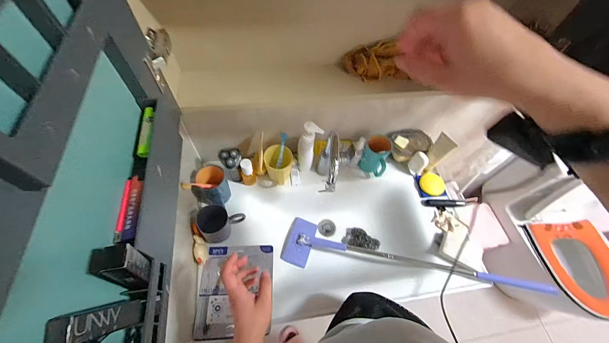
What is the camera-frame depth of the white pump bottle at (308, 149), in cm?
76.9
